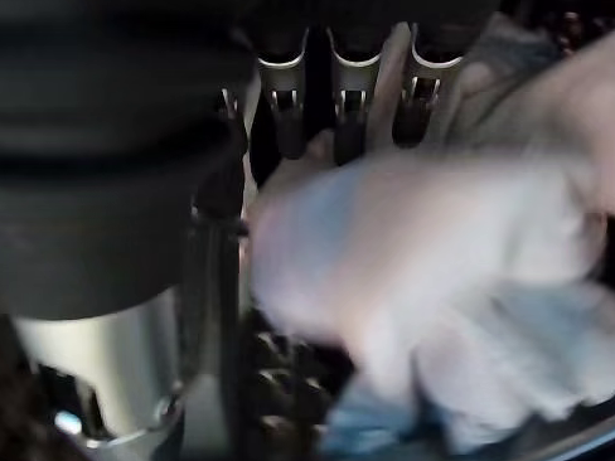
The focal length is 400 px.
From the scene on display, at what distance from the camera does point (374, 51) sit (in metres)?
0.108

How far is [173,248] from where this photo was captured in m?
0.065

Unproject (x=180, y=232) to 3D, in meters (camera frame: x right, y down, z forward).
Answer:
(-0.021, 0.000, 0.065)

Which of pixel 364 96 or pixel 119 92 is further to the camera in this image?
pixel 364 96

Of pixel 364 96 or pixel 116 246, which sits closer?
pixel 116 246

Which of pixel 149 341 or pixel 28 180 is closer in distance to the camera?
pixel 28 180

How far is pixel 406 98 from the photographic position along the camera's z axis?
0.117m

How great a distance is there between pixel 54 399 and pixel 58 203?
4.7cm

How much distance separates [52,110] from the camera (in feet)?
0.147

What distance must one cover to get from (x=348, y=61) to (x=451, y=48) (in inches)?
1.03

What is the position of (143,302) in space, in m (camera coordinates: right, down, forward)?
(-0.028, 0.012, 0.066)

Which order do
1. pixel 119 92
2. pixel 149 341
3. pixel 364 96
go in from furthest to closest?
pixel 364 96 → pixel 149 341 → pixel 119 92

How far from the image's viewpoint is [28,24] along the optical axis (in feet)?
0.132

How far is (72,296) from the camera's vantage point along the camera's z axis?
6.0cm

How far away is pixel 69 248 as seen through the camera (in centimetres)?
5.4

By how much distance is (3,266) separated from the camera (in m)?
0.055

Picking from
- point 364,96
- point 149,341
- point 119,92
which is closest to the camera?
point 119,92

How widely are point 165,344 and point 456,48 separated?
9.6 centimetres

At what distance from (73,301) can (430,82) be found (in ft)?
0.333

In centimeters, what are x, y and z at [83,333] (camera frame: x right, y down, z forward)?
(-3.7, 1.7, 6.4)

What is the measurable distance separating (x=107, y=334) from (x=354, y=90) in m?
0.091

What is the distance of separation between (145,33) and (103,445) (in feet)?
0.260

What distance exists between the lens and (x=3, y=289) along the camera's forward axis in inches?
2.32
